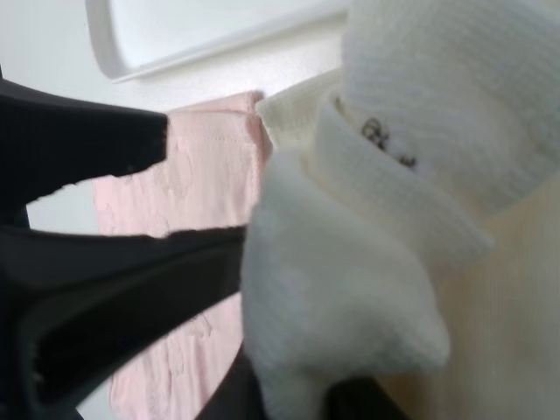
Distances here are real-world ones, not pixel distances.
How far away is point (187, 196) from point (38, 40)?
0.278 meters

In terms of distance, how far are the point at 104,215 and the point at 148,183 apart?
0.094 metres

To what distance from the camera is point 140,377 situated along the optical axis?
40.3cm

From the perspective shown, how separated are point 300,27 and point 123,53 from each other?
0.173 meters

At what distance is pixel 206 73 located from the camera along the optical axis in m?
0.265

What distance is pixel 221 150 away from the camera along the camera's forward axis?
0.864 feet

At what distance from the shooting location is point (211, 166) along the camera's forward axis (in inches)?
10.84

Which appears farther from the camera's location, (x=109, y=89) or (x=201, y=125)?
(x=109, y=89)

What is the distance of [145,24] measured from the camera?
0.306 meters

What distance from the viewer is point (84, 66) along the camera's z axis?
399 millimetres

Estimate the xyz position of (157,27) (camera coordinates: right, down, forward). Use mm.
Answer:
(-68, -101, 295)

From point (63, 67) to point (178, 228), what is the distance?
0.687 feet

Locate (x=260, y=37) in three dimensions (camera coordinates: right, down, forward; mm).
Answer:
(-9, -73, 223)

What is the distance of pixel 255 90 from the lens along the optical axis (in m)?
0.235

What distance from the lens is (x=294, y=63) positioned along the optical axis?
21.0 cm

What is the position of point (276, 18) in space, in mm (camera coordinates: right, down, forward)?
(-2, -77, 213)

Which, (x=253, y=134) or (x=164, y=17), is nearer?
(x=253, y=134)

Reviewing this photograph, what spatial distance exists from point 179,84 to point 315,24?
11.5 centimetres

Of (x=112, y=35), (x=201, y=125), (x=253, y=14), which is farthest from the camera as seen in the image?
(x=112, y=35)

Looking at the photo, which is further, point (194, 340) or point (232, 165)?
point (194, 340)

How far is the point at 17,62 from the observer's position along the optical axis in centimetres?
55.7

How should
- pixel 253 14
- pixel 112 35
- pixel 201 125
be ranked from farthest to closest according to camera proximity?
pixel 112 35
pixel 201 125
pixel 253 14

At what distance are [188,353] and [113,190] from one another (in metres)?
0.139
